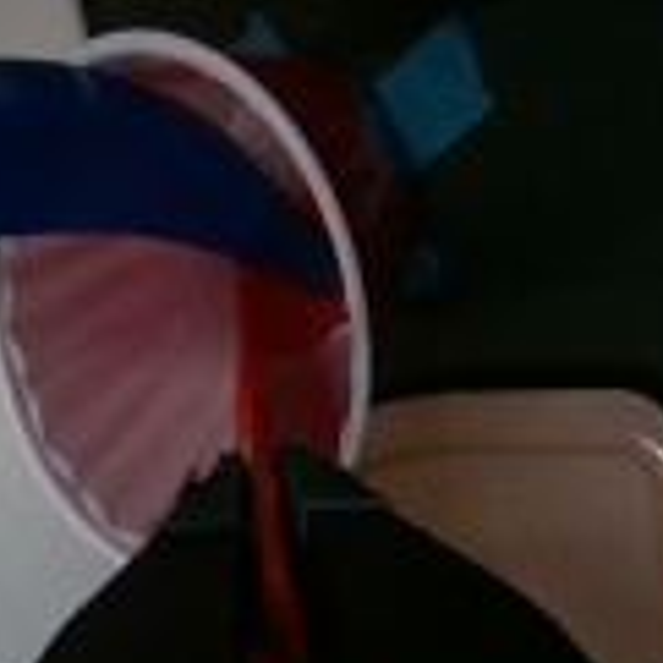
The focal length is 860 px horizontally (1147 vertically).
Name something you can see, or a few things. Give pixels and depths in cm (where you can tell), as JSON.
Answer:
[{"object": "red cup", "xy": [167, 358], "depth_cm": 25.1}, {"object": "blue knife", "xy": [24, 156]}]

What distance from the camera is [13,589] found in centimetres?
39.9

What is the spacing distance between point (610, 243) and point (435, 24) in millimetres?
72

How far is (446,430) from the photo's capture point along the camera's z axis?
0.979 feet

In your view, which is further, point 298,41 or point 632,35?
point 298,41

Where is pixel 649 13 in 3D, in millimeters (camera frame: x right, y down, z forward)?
(87, -65, 251)

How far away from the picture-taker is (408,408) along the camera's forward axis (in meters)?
0.301

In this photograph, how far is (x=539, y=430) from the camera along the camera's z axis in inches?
11.22

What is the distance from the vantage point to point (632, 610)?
0.956 feet

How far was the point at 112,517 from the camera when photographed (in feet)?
0.758

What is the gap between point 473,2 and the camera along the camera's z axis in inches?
10.47

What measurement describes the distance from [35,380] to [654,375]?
0.606ft

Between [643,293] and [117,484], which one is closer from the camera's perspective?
[117,484]

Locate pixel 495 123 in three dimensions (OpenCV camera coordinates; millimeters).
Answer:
(49, -47, 272)

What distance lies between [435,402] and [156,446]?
0.100 metres

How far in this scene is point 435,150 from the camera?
0.280 metres

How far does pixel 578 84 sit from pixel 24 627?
1.012 ft

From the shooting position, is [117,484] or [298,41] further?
[298,41]
